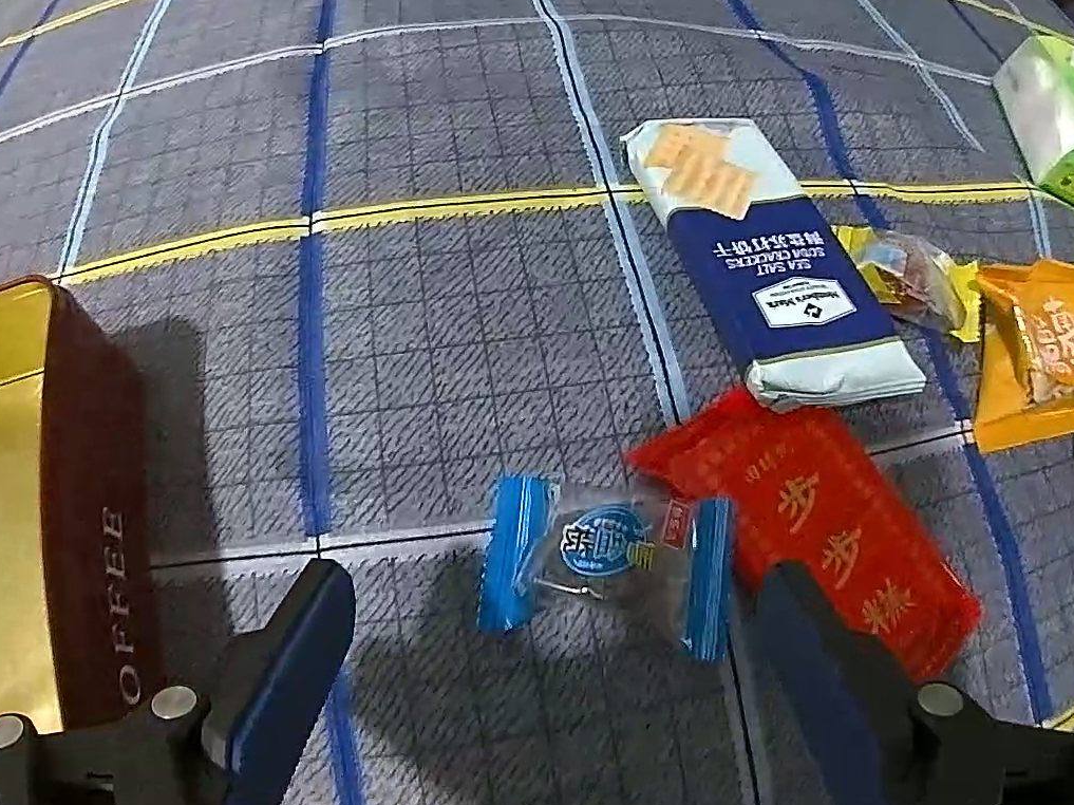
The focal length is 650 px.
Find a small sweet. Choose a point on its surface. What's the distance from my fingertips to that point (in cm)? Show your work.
Where the fingertips would meet: at (556, 566), depth ≈ 13.1 cm
Small sweet: at (651, 554), depth ≈ 14.9 cm
Forward = object depth - fingertip depth = 14.9 - 13.1 = 1.8 cm
Right of the fingertips ≈ 2.2 cm
Down from the fingertips ≈ 0.2 cm
Distance = √(forward² + right² + down²) = √(1.8² + 2.2² + 0.2²) = 2.8 cm
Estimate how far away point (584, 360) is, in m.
0.192
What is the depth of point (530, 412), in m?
0.183
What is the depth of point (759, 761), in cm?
14.7
